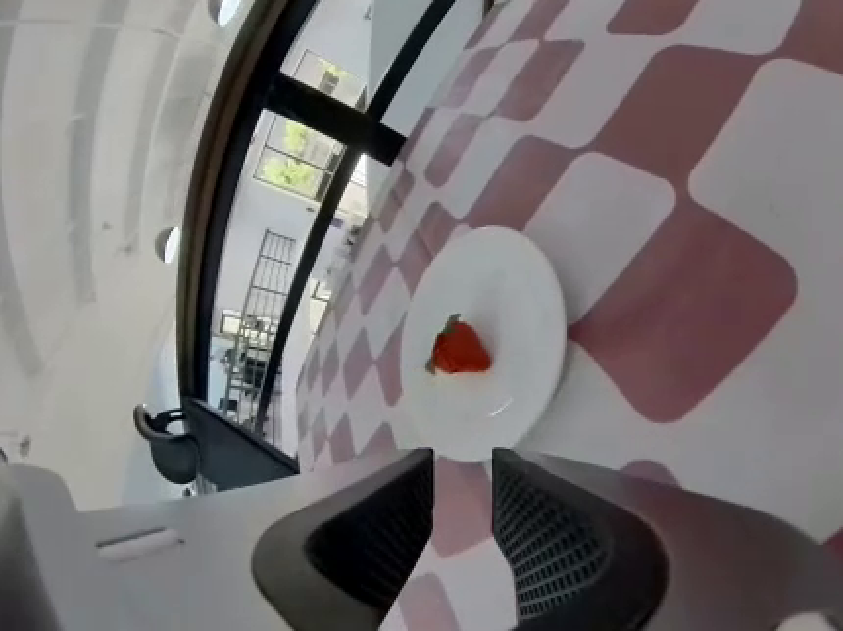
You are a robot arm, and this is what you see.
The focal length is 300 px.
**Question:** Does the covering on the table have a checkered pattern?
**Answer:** Yes, it has a red and white checkered pattern.

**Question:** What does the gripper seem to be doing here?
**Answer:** Reaching toward a strawberry on a plate

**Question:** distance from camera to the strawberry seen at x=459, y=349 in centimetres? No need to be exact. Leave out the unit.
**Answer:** 18

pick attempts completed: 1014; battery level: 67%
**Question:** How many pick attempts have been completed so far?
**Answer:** 1014 pick attempts have been completed.

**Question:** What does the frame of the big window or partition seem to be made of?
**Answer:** It looks like dark-coloured metal.

